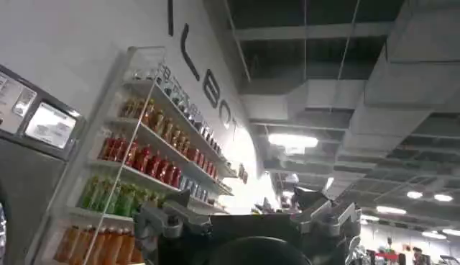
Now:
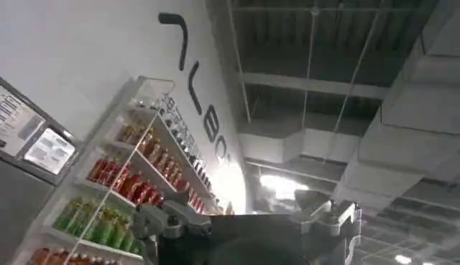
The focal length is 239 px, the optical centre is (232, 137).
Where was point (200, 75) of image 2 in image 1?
[192, 38]
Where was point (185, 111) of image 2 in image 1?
[182, 79]
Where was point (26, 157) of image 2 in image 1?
[26, 133]
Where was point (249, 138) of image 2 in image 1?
[251, 98]
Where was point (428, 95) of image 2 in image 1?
[438, 22]
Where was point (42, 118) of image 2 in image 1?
[33, 92]
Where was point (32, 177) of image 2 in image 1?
[39, 153]
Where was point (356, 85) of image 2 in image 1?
[357, 24]
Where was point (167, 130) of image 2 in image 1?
[168, 99]
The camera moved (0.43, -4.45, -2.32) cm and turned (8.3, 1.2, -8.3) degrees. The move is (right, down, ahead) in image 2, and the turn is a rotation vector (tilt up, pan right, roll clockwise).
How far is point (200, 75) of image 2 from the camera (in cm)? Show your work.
Same point in image 1: (192, 38)
Lens distortion: small
With the camera's turn undone = (192, 38) rotated by (-8.3, -1.2, 8.3) degrees = (201, 71)
Parallax in y = 71 − 75 = -4 px, too small to triangulate
Depth by eye ≈ 312.3 cm
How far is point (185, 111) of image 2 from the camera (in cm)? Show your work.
Same point in image 1: (182, 79)
Lens distortion: small
With the camera's turn undone = (182, 79) rotated by (-8.3, -1.2, 8.3) degrees = (184, 108)
Parallax in y = 108 − 111 = -3 px, too small to triangulate
Depth by eye ≈ 294.8 cm
